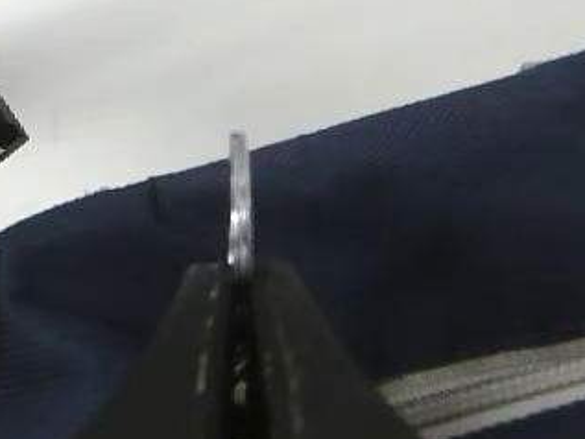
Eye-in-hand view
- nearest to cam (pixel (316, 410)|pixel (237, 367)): Pixel (316, 410)
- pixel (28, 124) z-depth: 51.2 centimetres
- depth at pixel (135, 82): 51.4 centimetres
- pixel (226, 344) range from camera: 9.8 centimetres
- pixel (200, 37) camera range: 52.5 centimetres
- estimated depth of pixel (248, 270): 11.4 centimetres
